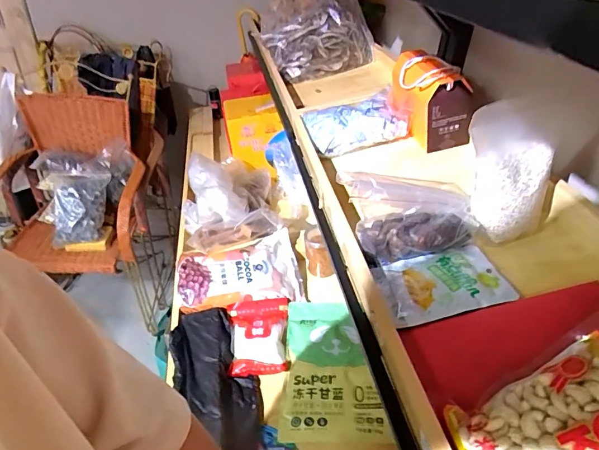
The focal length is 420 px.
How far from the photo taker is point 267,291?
40.78 inches

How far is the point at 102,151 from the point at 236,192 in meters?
0.718

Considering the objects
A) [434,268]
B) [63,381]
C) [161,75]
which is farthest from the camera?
[161,75]

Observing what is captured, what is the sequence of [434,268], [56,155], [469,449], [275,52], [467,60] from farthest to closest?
[56,155], [275,52], [467,60], [434,268], [469,449]

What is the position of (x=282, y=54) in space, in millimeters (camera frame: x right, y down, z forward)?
(-48, -482, 1183)

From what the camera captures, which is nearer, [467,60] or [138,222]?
[467,60]

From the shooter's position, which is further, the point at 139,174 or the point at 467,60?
the point at 139,174

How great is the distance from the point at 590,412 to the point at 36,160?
1745 mm

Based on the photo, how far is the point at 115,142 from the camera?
1.614m

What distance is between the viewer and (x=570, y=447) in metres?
0.307

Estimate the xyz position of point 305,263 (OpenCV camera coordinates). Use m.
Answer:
(0.018, 0.107, 1.149)

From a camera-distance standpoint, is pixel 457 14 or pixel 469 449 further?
pixel 469 449

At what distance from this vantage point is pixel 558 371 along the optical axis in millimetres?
347

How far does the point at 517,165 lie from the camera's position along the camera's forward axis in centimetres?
52.8

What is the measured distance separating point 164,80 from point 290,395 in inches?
61.65

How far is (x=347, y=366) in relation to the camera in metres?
0.887

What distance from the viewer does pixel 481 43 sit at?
2.764 ft

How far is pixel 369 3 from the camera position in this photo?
1.352 meters

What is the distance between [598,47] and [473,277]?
0.379m

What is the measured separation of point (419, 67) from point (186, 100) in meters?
1.447

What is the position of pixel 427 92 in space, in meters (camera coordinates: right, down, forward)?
(0.236, -0.245, 0.774)

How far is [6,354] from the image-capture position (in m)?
0.238

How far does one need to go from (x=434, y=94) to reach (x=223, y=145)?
49.66 inches
